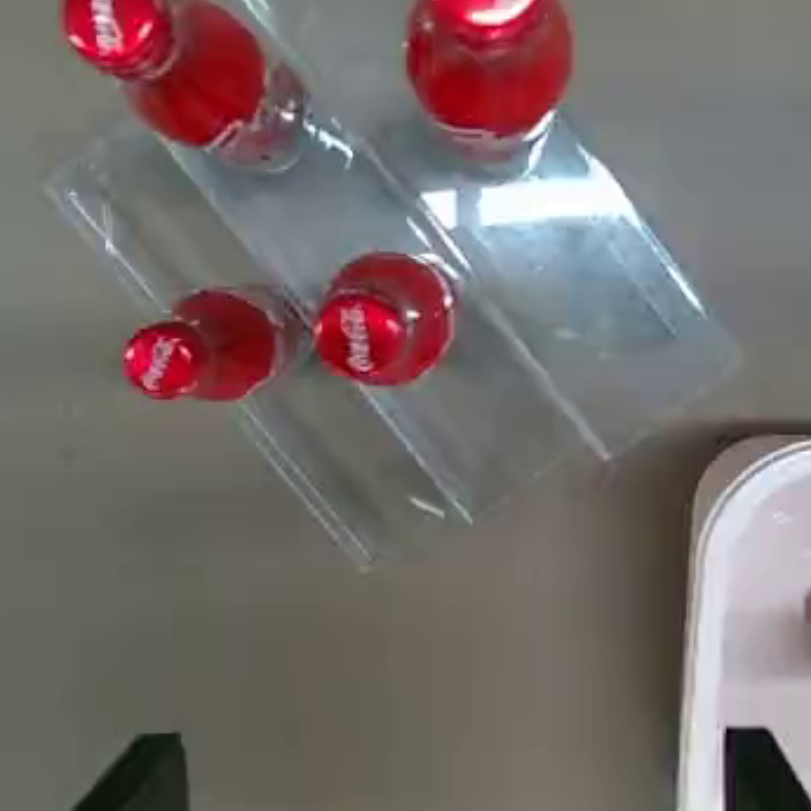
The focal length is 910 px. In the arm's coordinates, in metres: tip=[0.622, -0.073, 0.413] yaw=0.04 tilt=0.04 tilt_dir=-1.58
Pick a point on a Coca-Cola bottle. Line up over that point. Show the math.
Coca-Cola bottle: at (224, 342)
Where the gripper would land: (502, 402)
Gap right in the picture ≈ -0.107 m
Gap up in the picture ≈ 0.051 m
Picture right, in the arm's axes = (cos(yaw), sin(yaw)) = (cos(0.04), sin(0.04)) = (0.999, 0.040)
Picture up, in the arm's axes = (-sin(yaw), cos(yaw)) = (-0.040, 0.999)
Move = gap right * picture right + gap up * picture up = -0.107 * (0.999, 0.040) + 0.051 * (-0.040, 0.999) = (-0.109, 0.047) m
New position = tip + move = (0.622, -0.073) + (-0.109, 0.047) = (0.513, -0.026) m
Length of the move = sqrt((-0.109)^2 + 0.047^2) = 0.119 m
Lined up already (within 0.02 m)? 0.119 >= 0.02, so no
